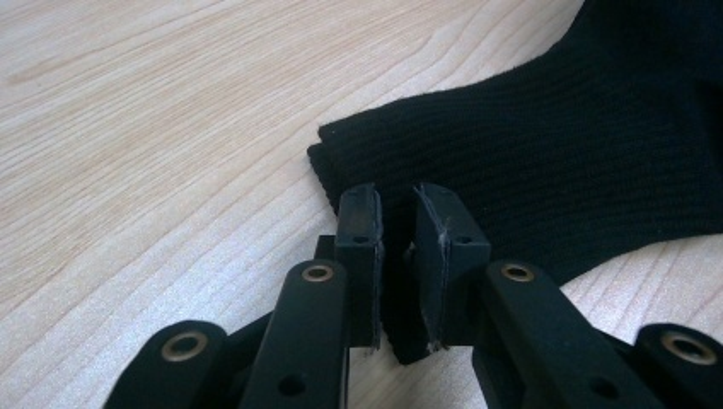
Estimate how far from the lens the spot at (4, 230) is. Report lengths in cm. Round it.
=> around 12 centimeters
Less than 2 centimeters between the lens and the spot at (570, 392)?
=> no
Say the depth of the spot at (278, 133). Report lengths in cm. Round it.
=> around 14 centimeters
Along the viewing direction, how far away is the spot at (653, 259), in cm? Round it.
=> around 12 centimeters
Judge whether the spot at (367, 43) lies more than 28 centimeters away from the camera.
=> no
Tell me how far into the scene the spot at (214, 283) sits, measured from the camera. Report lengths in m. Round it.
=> around 0.11 meters
